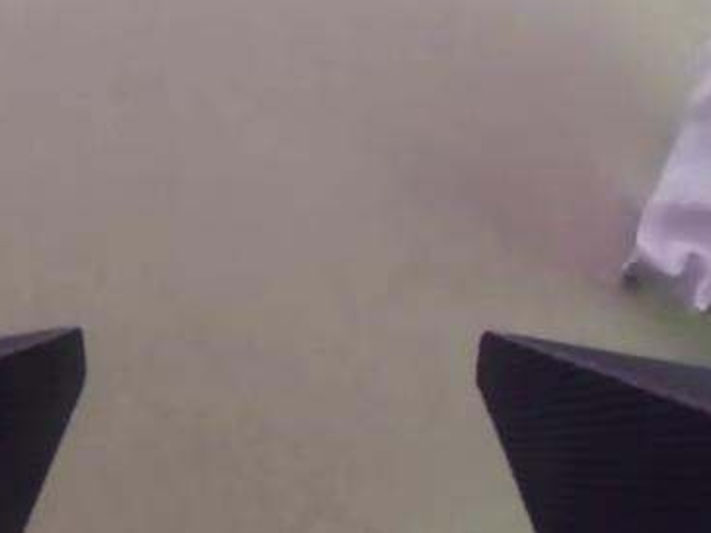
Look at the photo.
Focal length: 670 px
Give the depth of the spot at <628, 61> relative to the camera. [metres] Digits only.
0.423
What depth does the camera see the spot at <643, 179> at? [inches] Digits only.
15.4
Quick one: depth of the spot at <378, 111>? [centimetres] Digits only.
37.6
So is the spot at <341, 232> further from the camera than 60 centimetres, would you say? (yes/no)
No
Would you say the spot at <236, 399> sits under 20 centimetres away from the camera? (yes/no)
No
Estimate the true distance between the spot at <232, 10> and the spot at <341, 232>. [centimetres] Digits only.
15.6
